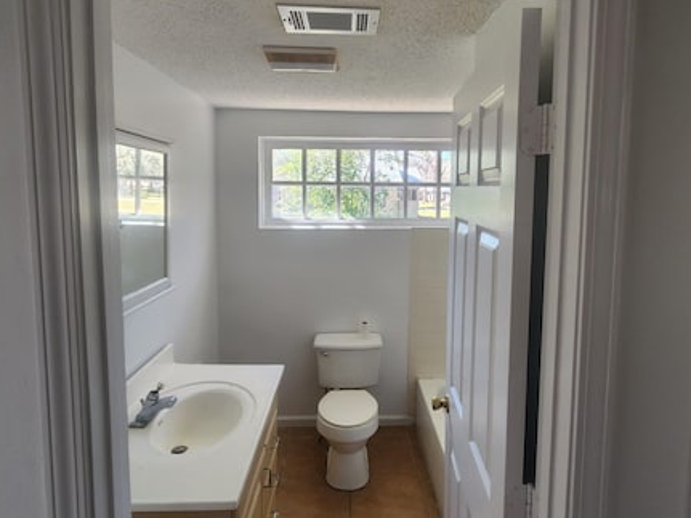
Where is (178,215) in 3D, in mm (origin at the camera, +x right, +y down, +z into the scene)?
(-851, -233, 2187)

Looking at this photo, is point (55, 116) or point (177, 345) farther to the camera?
point (177, 345)

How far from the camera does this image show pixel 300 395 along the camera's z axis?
305 cm

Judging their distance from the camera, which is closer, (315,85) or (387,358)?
(315,85)

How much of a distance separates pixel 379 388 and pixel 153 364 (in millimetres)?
1638

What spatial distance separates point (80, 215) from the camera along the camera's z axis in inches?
24.2

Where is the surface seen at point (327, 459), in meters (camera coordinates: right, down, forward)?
(-0.10, 1.21, 2.67)

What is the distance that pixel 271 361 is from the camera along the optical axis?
297cm

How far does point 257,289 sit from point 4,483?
2.24 m

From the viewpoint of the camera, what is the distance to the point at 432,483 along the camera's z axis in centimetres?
250

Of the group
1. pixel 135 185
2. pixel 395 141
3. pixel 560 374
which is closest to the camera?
pixel 560 374

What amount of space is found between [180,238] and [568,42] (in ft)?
6.62

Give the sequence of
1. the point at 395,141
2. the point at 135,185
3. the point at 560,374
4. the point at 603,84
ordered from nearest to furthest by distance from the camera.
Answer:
the point at 603,84
the point at 560,374
the point at 135,185
the point at 395,141

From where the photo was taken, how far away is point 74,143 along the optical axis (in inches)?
23.6

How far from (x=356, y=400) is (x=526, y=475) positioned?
1823 millimetres

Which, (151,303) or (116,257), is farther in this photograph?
(151,303)

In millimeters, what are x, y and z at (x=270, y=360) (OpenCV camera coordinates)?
(-506, 678, 2967)

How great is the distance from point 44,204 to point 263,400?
136cm

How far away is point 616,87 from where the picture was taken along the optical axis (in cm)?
57

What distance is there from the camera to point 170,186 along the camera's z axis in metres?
2.06

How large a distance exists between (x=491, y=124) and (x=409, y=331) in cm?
217

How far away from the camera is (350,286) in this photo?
290cm

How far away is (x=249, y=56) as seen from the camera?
5.25 ft
